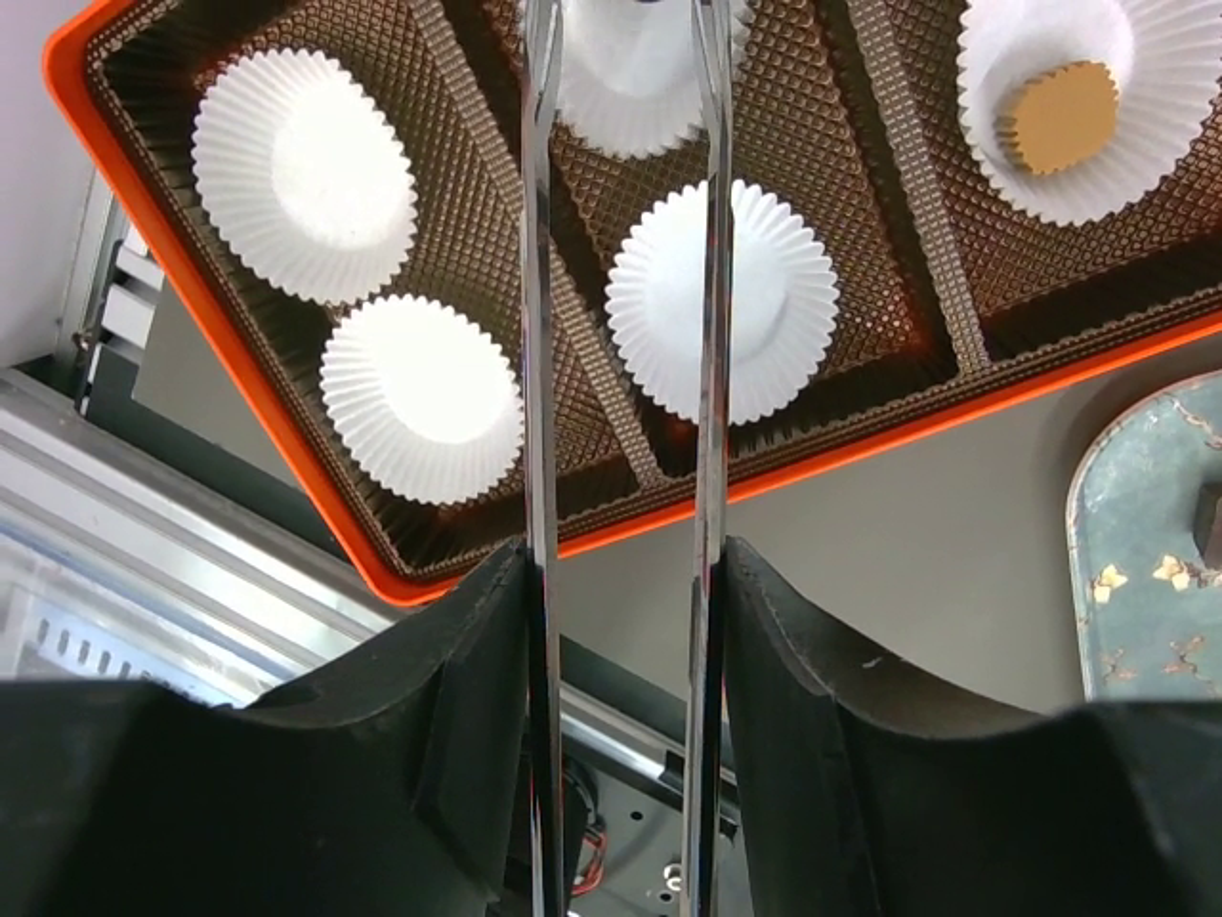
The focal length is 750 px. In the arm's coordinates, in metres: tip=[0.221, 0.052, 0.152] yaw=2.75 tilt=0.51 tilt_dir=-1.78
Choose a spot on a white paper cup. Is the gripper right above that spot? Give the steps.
White paper cup: at (422, 400)
Spot straight below the gripper: (661, 405)
Gap right in the picture ~ -0.086 m
Gap up in the picture ~ -0.005 m
Picture right, in the arm's axes = (cos(yaw), sin(yaw)) = (cos(2.75), sin(2.75)) = (-0.924, 0.382)
Picture up, in the arm's axes = (-sin(yaw), cos(yaw)) = (-0.382, -0.924)
Move = gap right * picture right + gap up * picture up = -0.086 * (-0.924, 0.382) + (-0.005) * (-0.382, -0.924) = (0.081, -0.028) m
New position = tip + move = (0.221, 0.052) + (0.081, -0.028) = (0.302, 0.024) m
Length of the move = sqrt(0.081**2 + (-0.028)**2) = 0.086 m
Lined up (within 0.02 m)? 0.086 >= 0.02, so no
